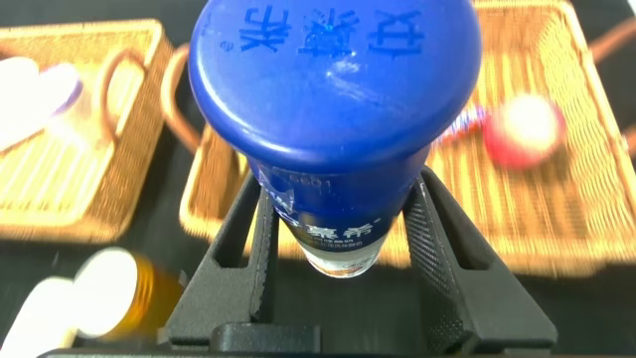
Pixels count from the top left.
Q1. Estimate the distance between the camera and the red apple at (524,129). In mm, please. No need to be exact.
A1. about 301mm

Q2. Estimate the distance between the camera and the bottle at (333,89). In mm, please. No need to be exact.
A2. about 55mm

Q3. Estimate the distance between the camera and the point at (142,123). In mm, please. No need to be exact.
A3. about 413mm

Q4. Estimate the distance between the camera and the point at (627,240). In mm, please. No need to be exact.
A4. about 270mm

Q5. Estimate the distance between the camera and the point at (246,278). In mm, please. No need to be exact.
A5. about 80mm

Q6. Estimate the distance between the camera and the point at (81,67). In mm, please. No need to be exact.
A6. about 515mm

